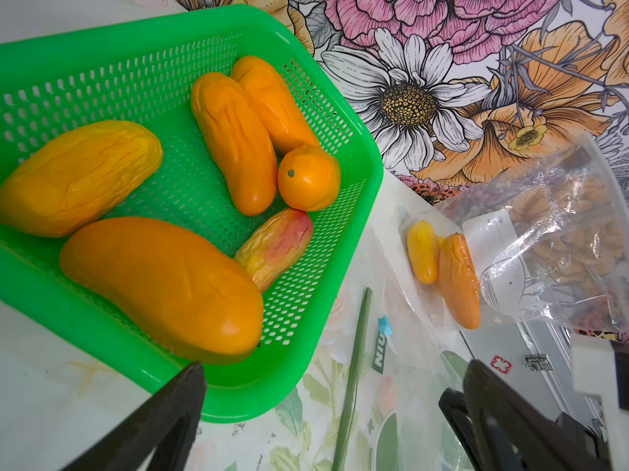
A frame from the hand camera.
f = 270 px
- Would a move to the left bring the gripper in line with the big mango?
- Yes
